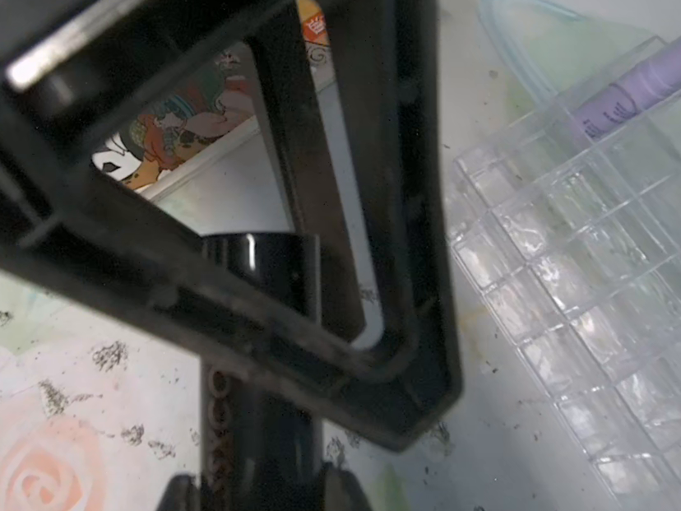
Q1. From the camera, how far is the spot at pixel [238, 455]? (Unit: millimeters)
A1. Approximately 85 millimeters.

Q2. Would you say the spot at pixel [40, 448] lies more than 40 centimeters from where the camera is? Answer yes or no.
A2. No.

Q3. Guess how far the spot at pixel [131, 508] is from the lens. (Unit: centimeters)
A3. Approximately 19.4 centimeters.

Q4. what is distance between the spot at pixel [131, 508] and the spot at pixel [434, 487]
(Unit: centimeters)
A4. Approximately 11.3 centimeters.

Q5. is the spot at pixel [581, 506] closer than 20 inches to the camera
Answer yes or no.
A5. Yes.

